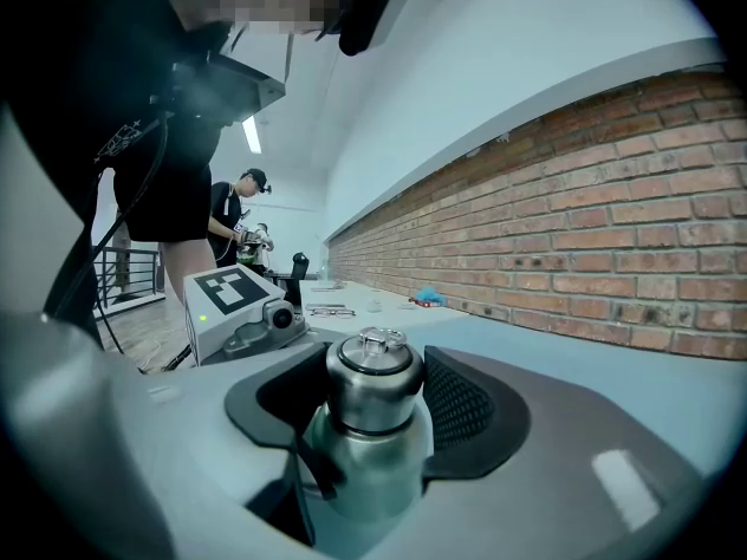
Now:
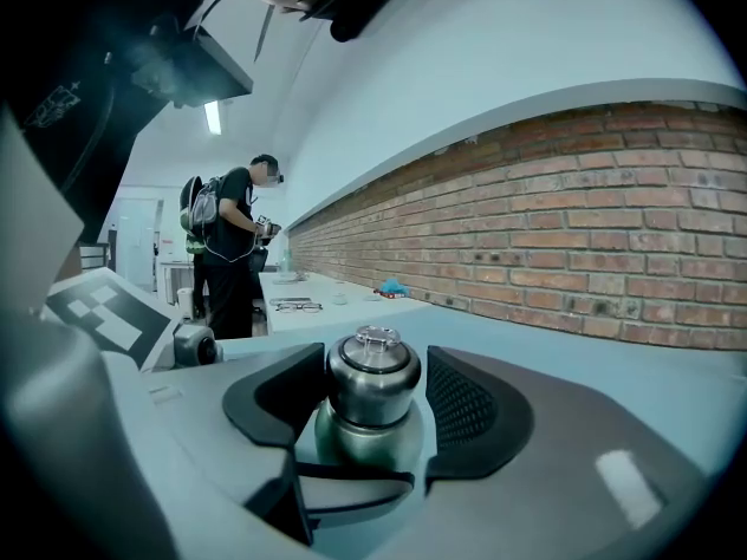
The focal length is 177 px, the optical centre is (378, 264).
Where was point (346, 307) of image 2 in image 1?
[380, 315]
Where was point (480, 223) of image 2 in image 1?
[519, 226]
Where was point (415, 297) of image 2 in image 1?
[452, 306]
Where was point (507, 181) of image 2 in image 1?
[544, 178]
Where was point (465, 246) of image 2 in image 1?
[503, 251]
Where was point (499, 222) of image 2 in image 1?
[539, 223]
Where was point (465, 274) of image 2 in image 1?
[504, 281]
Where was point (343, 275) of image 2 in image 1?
[379, 284]
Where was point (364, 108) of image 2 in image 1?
[393, 118]
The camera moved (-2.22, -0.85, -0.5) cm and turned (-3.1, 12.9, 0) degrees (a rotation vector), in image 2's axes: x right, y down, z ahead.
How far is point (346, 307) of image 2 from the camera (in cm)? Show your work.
Match in image 1: (380, 315)
Lens distortion: small
Corrected for the turn = (380, 315) rotated by (3.1, -12.9, 0) degrees = (340, 306)
Shift in x = 340 - 346 = -6 px, too small to triangulate
Depth by eye ~ 71.7 cm
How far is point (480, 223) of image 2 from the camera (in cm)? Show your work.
Match in image 1: (519, 226)
Lens distortion: too large to triangulate
Depth by eye ~ 56.1 cm
